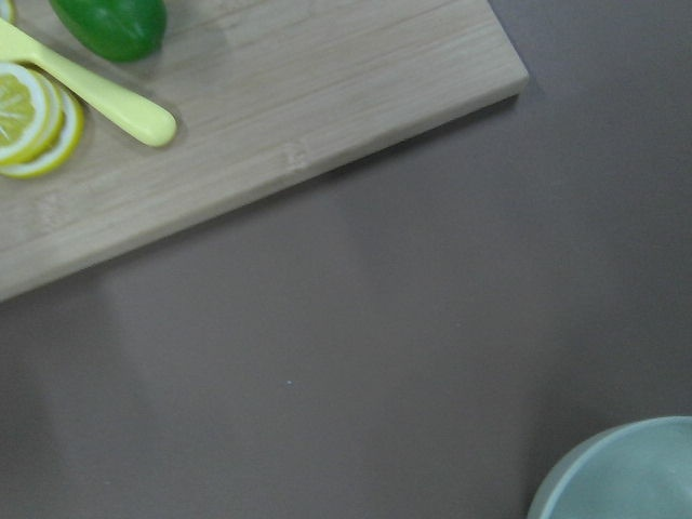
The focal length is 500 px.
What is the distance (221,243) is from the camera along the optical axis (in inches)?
11.12

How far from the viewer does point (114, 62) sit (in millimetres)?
286

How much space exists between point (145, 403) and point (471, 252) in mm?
195

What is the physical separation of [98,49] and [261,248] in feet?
0.442

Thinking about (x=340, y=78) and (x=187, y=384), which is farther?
(x=340, y=78)

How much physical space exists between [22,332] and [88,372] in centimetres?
4.3

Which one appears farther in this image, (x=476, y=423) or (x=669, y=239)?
(x=669, y=239)

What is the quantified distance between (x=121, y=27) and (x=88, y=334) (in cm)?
16.1

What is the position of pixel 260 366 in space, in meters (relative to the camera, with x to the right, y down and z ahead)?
(-0.046, 0.055, 0.270)

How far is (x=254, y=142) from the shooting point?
27.8cm

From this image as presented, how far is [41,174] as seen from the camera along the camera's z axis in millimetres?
271

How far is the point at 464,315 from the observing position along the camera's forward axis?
27.7 centimetres

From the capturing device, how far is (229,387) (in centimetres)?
26.7

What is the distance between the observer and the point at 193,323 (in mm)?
273

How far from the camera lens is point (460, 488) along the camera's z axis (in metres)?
0.259

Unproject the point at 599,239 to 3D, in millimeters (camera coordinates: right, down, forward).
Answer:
(144, -13, 287)

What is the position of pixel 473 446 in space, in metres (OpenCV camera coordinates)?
(0.066, 0.096, 0.263)

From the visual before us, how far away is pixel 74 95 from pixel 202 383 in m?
0.174

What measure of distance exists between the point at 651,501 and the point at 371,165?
0.758 ft

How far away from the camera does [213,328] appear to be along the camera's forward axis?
27.3 centimetres
